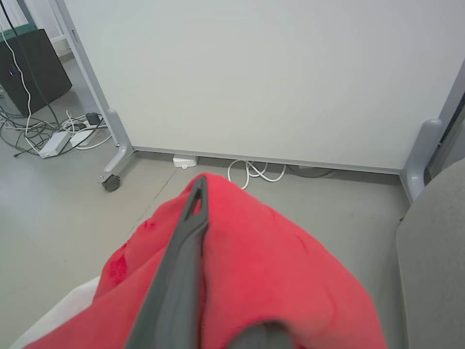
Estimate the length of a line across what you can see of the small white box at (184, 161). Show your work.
Physical size ≈ 9.6 cm
Endpoints: (172, 161), (197, 163)
Size in pixels = sqrt((197 - 172)^2 + (163 - 161)^2) = 25 px
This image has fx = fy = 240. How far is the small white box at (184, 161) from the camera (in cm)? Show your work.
Depth = focal length * physical size / size in pixels = 240 * 9.6 / 25 = 92.2 cm
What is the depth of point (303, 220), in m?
0.67
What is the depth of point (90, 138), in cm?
123.4
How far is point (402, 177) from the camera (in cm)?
64.9
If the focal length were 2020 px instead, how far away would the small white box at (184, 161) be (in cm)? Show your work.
Depth = focal length * physical size / size in pixels = 2020 * 9.6 / 25 = 775.7 cm
